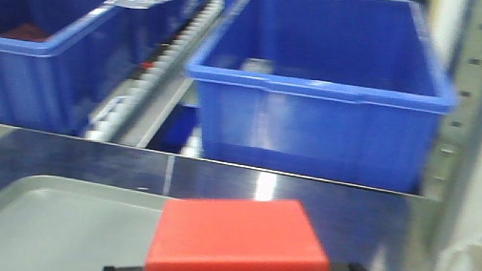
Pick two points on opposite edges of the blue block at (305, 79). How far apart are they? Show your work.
True span ~ 34.7 cm
Endpoints: (192, 59), (453, 105)
Span in the image = sqrt((453 - 192)**2 + (105 - 59)**2) = 265 px
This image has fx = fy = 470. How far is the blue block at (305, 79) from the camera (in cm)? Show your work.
Depth = focal length * true span / span in the image = 470 * 34.7 / 265 = 61.5 cm
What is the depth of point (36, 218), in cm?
52.9
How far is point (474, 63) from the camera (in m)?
0.716
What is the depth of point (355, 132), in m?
0.652
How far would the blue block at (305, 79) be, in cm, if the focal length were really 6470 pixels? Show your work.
Depth = focal length * true span / span in the image = 6470 * 34.7 / 265 = 847.2 cm
